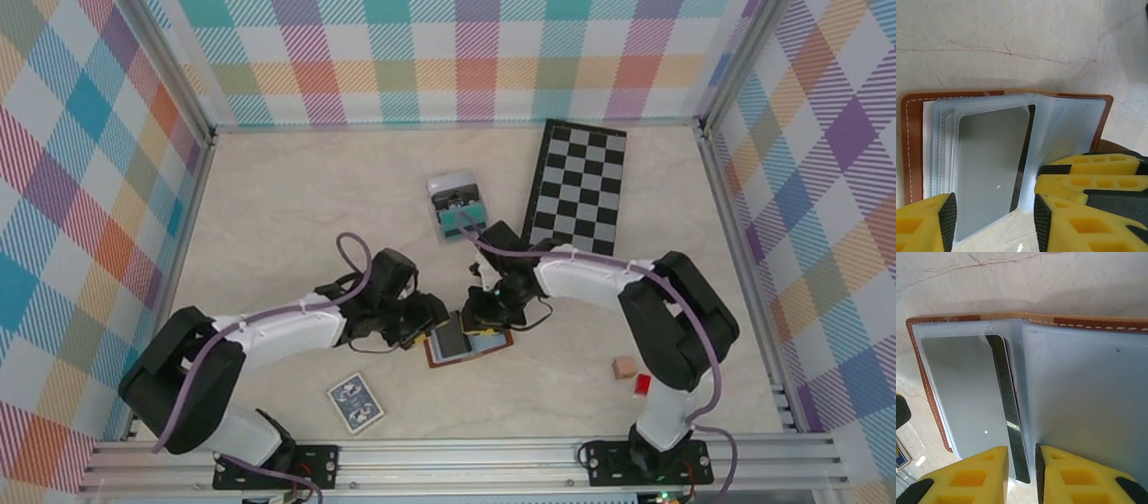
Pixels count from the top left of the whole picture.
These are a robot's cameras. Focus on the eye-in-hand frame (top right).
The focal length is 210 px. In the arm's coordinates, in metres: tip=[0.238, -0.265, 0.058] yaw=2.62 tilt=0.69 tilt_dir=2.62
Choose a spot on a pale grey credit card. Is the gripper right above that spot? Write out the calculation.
Pale grey credit card: pixel (986, 168)
Spot straight below the gripper: (962, 173)
Offset right in the picture ≈ 0.016 m
Offset up in the picture ≈ -0.004 m
Picture right, in the arm's axes = (cos(yaw), sin(yaw)) = (cos(2.62), sin(2.62)) = (-0.867, 0.498)
Picture up, in the arm's axes = (-sin(yaw), cos(yaw)) = (-0.498, -0.867)
Move = offset right · picture right + offset up · picture up = 0.016 · (-0.867, 0.498) + (-0.004) · (-0.498, -0.867) = (-0.012, 0.011) m
Target = tip + move = (0.238, -0.265) + (-0.012, 0.011) = (0.226, -0.254) m
Length of the move = √((-0.012)² + 0.011²) = 0.016 m
Lined up (within 0.02 m)? 0.016 < 0.02, so yes
